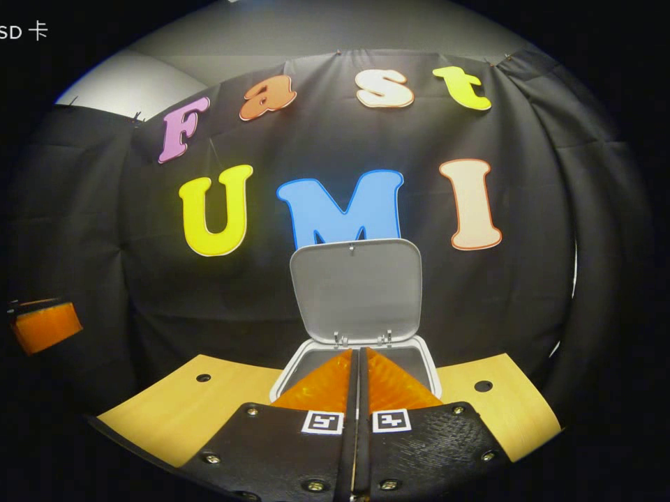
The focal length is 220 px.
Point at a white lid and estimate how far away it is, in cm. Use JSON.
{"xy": [356, 276], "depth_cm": 30.8}
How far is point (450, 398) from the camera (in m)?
0.419
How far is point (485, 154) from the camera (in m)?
0.534
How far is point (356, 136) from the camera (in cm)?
53.8
